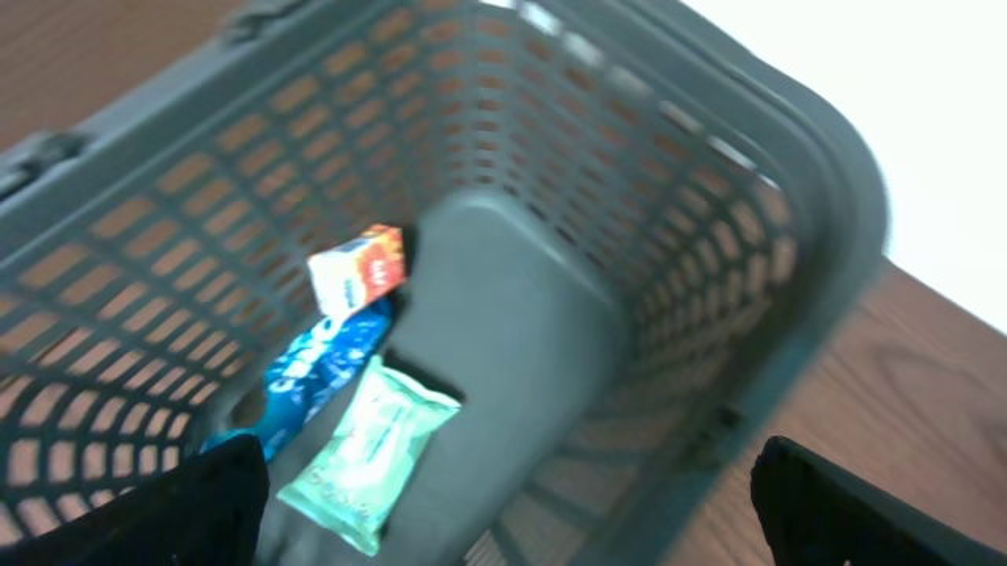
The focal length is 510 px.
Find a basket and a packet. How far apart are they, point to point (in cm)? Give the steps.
Basket: pixel (631, 187), depth: about 35.7 cm
Packet: pixel (343, 492), depth: about 37.3 cm
Gap in the image plane: about 30.2 cm
Depth gap = 37.3 - 35.7 = 1.6 cm
Total distance = sqrt(gap in the image plane^2 + depth gap^2) = sqrt(30.2^2 + 1.6^2) = 30.2 cm
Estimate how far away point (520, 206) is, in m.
0.481
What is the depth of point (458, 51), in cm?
35.0
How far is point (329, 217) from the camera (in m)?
0.374
